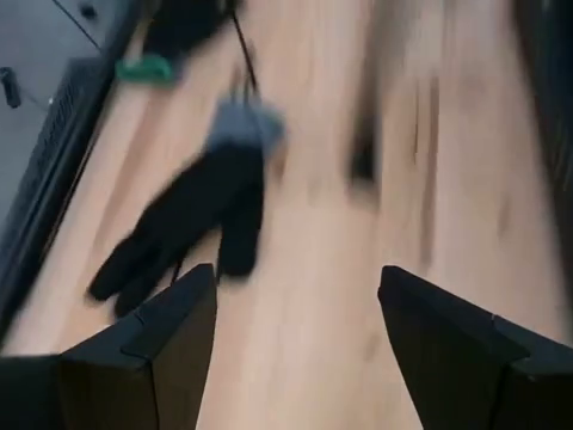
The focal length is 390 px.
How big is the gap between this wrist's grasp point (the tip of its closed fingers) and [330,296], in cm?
20.0

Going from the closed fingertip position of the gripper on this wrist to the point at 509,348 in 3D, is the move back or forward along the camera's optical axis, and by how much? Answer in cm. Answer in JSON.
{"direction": "back", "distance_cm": 4.6}

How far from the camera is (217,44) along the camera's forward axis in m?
0.440

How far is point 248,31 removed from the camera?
439 mm

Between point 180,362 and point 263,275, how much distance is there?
0.252 meters

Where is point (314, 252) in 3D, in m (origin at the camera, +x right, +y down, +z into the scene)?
(0.023, 0.031, 0.320)

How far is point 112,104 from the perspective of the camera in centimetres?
43.7

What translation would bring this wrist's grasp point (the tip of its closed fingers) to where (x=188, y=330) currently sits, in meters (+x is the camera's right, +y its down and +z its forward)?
(-0.025, 0.002, -0.035)

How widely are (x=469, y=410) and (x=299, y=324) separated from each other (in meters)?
0.236

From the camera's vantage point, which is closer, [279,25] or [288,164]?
[288,164]

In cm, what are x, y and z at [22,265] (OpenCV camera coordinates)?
(-25.4, 4.9, 35.8)

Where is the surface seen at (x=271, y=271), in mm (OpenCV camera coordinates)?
(-13, 47, 321)

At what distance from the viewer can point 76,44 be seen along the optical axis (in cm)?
190.4

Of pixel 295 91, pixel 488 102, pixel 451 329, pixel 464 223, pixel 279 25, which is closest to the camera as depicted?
pixel 451 329

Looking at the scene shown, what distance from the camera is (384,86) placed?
37.2 centimetres

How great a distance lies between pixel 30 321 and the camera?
13.68 inches

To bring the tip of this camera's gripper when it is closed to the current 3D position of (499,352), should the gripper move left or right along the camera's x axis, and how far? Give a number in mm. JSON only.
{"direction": "right", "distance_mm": 28}

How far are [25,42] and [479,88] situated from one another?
7.906 ft

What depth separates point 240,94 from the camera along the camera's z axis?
0.403 metres

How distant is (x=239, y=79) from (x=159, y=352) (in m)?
0.391

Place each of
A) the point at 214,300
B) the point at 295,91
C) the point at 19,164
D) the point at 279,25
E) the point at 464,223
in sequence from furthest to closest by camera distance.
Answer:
1. the point at 19,164
2. the point at 279,25
3. the point at 295,91
4. the point at 464,223
5. the point at 214,300

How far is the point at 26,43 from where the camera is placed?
6.520 feet

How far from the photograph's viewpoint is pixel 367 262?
1.011ft

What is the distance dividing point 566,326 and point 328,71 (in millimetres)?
294

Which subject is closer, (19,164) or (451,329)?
(451,329)

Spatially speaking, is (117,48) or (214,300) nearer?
(214,300)

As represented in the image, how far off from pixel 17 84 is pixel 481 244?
7.458 feet
